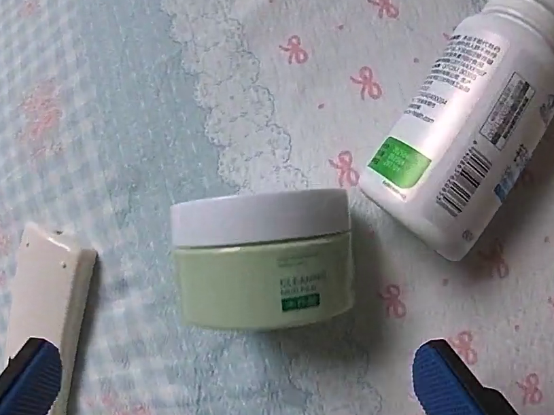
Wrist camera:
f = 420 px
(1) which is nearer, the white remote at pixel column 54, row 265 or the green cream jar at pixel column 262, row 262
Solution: green cream jar
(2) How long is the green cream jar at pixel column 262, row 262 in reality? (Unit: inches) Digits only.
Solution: 2.5
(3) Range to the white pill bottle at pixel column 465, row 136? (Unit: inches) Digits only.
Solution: 4.5
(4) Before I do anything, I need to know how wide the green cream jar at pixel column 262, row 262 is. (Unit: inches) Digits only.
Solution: 1.7
